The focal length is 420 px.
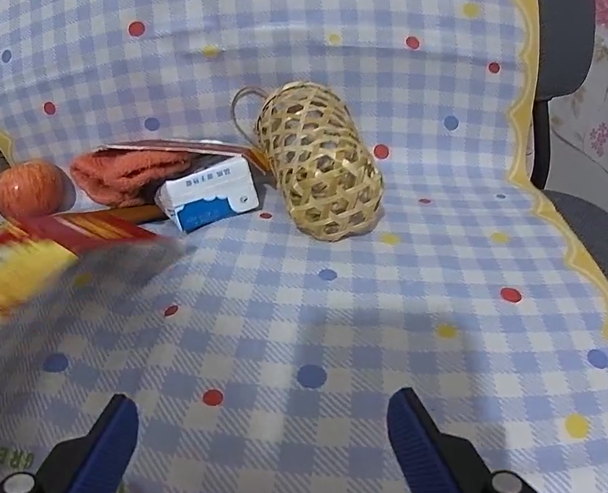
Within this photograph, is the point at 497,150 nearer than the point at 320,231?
No

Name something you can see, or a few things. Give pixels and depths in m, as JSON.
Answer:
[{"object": "apple", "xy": [29, 185], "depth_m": 0.359}, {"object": "woven bamboo cage", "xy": [320, 169], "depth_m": 0.268}, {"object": "orange cloth", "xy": [123, 169], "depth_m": 0.308}, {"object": "packet", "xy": [21, 271], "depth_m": 0.178}]

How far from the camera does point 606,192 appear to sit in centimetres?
53.0

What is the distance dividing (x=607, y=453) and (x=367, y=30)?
0.360 m

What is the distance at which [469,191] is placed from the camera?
374 millimetres

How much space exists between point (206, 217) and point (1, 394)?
0.193 m

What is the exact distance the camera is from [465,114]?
0.381 metres

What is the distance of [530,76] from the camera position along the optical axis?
0.348 meters

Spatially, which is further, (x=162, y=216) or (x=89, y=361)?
(x=162, y=216)

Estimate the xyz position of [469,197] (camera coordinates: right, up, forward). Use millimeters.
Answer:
(151, 47, 363)

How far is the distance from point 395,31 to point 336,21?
0.174 ft

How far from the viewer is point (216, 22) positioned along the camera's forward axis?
0.338 meters

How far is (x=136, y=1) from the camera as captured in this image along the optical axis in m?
0.319

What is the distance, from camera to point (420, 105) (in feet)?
1.248

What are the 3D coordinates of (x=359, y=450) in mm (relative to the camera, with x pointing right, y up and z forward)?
(26, -88, 168)

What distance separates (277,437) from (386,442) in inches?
1.93

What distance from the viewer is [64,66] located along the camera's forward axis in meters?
0.340

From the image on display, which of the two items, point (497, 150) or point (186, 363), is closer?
point (186, 363)
